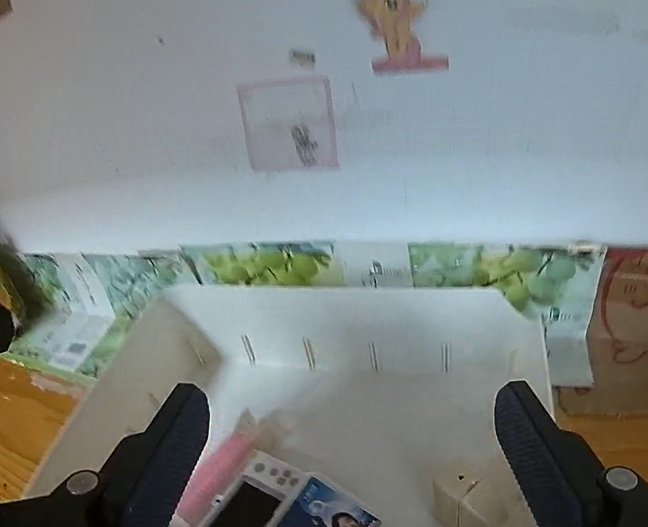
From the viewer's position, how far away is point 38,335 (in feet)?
1.71

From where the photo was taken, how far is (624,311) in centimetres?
32.3

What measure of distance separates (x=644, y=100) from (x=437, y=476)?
27.3 cm

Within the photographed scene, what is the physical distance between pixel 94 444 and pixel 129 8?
13.21 inches

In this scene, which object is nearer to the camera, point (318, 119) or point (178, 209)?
point (318, 119)

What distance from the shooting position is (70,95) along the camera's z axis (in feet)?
1.17

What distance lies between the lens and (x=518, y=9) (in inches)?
8.91

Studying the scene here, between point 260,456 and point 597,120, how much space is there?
33.1 centimetres

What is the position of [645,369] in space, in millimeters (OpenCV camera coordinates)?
(270, 90, 301)

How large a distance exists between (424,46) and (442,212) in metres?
0.12

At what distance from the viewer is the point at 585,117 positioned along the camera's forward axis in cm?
25.0

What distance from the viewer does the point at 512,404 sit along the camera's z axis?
0.328 ft

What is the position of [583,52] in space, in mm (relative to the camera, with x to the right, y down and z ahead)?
(162, -136, 227)

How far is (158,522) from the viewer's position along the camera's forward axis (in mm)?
79

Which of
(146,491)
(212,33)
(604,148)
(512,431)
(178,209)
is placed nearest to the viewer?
(146,491)

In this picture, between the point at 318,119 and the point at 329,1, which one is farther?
the point at 318,119

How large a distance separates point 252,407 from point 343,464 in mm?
100

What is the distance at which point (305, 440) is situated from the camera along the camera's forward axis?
1.088 ft

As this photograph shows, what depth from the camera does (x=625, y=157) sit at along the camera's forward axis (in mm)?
255

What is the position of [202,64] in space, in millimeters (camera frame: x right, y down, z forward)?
(-93, -150, 308)

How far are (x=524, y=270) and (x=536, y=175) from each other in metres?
0.08

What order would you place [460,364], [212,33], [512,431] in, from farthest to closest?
[460,364], [212,33], [512,431]

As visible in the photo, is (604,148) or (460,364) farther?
(460,364)
